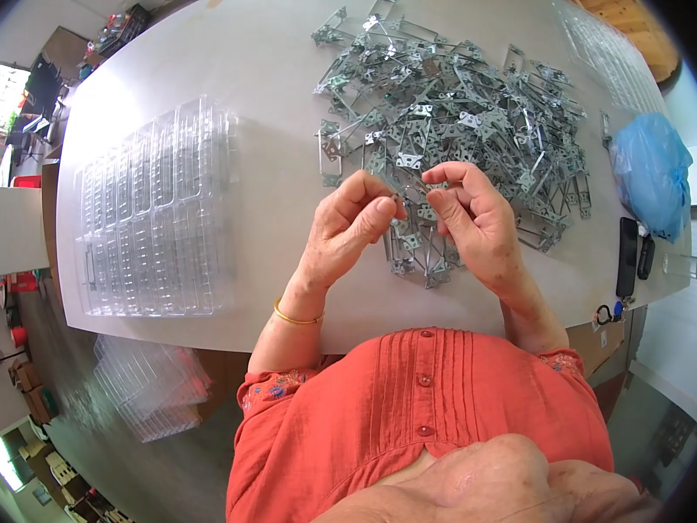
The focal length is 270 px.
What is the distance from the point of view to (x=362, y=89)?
344mm

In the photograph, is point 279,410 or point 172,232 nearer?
point 279,410

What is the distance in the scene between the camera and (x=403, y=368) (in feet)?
0.83

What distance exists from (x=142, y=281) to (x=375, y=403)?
1.381 ft

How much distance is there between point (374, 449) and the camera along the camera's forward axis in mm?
187

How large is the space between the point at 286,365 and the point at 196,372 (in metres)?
0.50

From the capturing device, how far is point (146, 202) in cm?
35.3

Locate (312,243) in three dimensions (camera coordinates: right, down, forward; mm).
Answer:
(-35, -18, 263)

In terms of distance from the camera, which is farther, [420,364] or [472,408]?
[420,364]

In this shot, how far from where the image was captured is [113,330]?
45.1cm

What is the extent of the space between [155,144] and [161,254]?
0.631 ft

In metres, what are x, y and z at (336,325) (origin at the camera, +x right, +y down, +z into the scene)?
(-0.018, 0.098, 0.403)

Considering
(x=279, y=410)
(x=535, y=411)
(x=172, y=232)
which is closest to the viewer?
(x=535, y=411)

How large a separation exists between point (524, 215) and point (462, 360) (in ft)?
0.87

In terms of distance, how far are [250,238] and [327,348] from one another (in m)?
0.21

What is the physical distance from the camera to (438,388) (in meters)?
0.24

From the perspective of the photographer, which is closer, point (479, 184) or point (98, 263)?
point (479, 184)

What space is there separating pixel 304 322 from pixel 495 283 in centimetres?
22.5

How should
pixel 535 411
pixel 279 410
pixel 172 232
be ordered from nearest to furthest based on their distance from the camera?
1. pixel 535 411
2. pixel 279 410
3. pixel 172 232

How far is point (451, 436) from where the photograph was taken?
0.605 feet

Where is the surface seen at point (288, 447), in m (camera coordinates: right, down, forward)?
(-0.054, 0.174, 0.201)

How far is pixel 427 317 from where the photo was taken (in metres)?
0.39

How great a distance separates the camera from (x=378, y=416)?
0.21 metres
